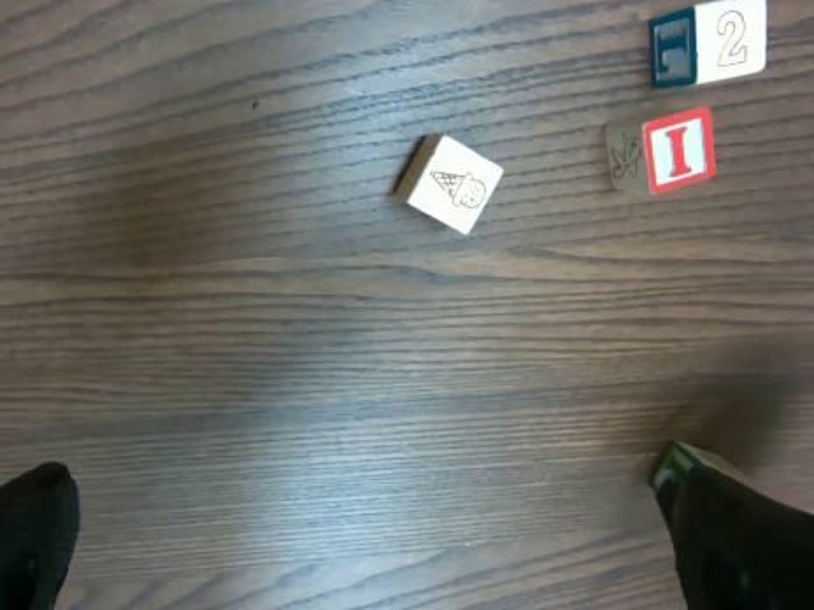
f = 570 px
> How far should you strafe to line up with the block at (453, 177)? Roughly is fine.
Estimate: 35 mm right.
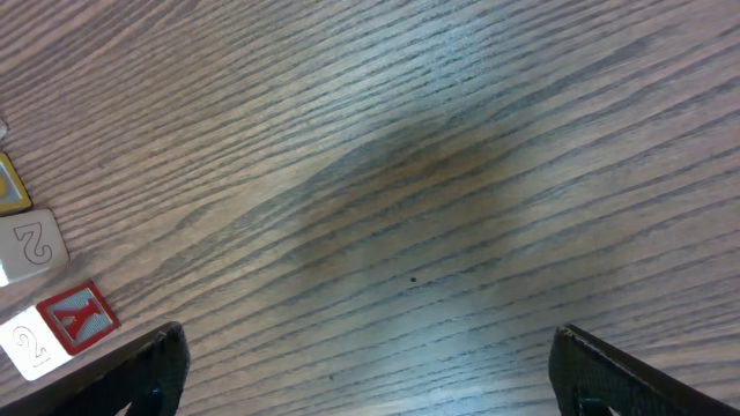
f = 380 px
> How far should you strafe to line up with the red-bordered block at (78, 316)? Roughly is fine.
Estimate: 142 mm left.
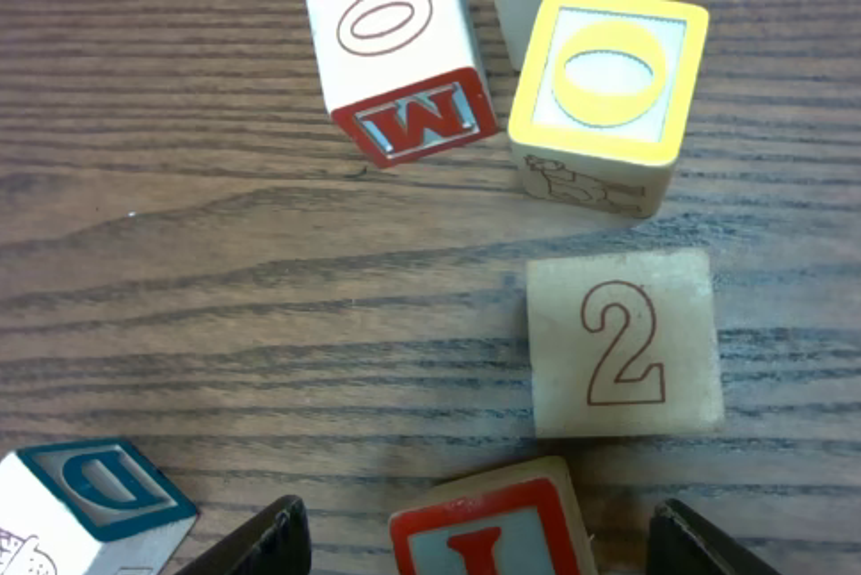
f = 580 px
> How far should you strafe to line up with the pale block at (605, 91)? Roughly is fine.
Estimate: 23 mm right.
